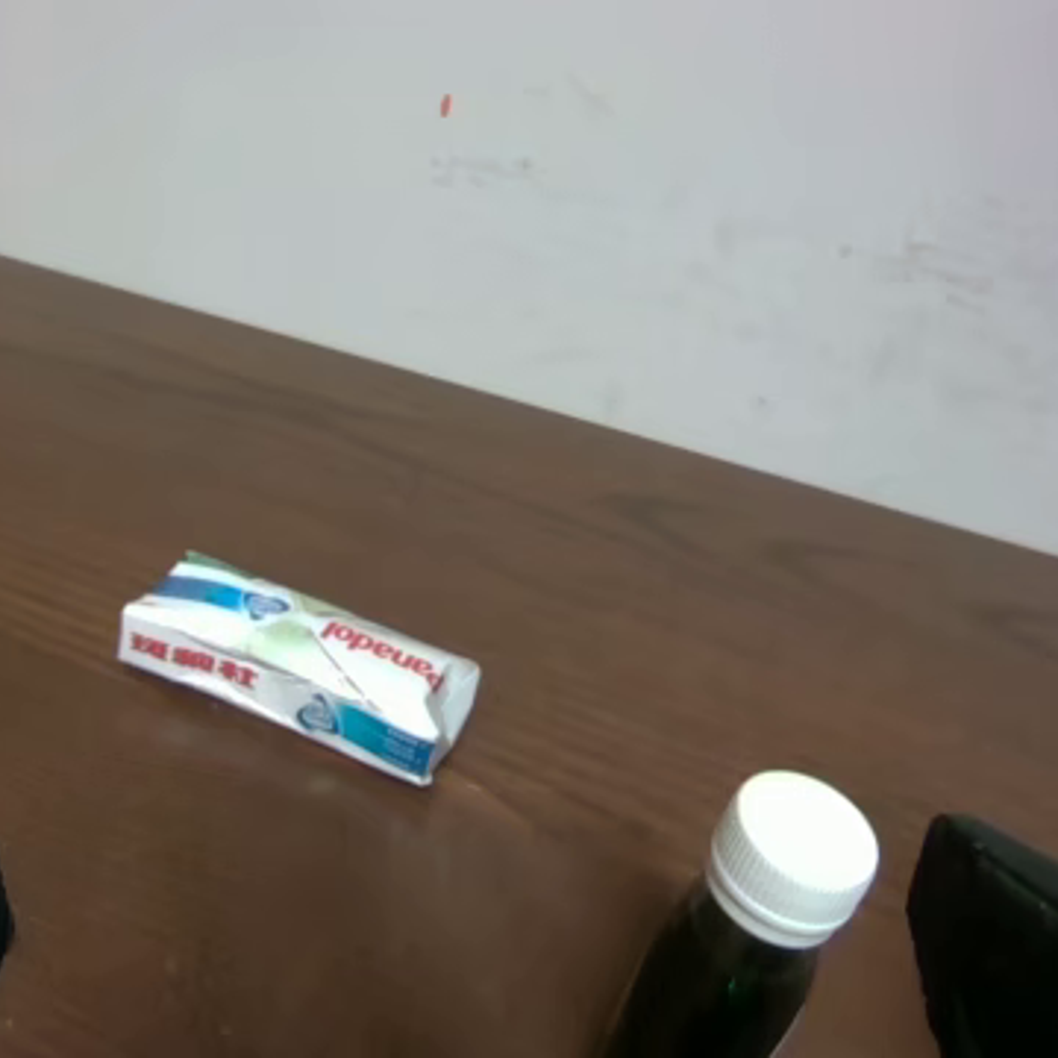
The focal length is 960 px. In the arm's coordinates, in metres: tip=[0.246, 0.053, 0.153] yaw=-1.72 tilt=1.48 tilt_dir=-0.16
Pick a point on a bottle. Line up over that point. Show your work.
Bottle: pixel (727, 971)
Going straight down, the gripper lands: below the picture
Gap right in the picture ≈ 0.077 m
Gap up in the picture ≈ 0.054 m
Picture right, in the arm's axes = (cos(yaw), sin(yaw)) = (cos(-1.72), sin(-1.72)) = (-0.149, -0.989)
Picture up, in the arm's axes = (-sin(yaw), cos(yaw)) = (0.989, -0.149)
Move = gap right × picture right + gap up × picture up = 0.077 × (-0.149, -0.989) + 0.054 × (0.989, -0.149) = (0.042, -0.084) m
Target = tip + move = (0.246, 0.053) + (0.042, -0.084) = (0.288, -0.031) m
Length of the move = √(0.042² + (-0.084)²) = 0.094 m
Already lined up (within 0.02 m)? 0.094 ≥ 0.02, so no
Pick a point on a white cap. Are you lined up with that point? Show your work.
White cap: pixel (792, 850)
Going straight down, the gripper lands: below the picture
Gap right in the picture ≈ 0.081 m
Gap up in the picture ≈ 0.061 m
Picture right, in the arm's axes = (cos(yaw), sin(yaw)) = (cos(-1.72), sin(-1.72)) = (-0.149, -0.989)
Picture up, in the arm's axes = (-sin(yaw), cos(yaw)) = (0.989, -0.149)
Move = gap right × picture right + gap up × picture up = 0.081 × (-0.149, -0.989) + 0.061 × (0.989, -0.149) = (0.048, -0.089) m
Target = tip + move = (0.246, 0.053) + (0.048, -0.089) = (0.294, -0.036) m
Length of the move = √(0.048² + (-0.089)²) = 0.101 m
Lined up (within 0.02 m)? 0.101 ≥ 0.02, so no
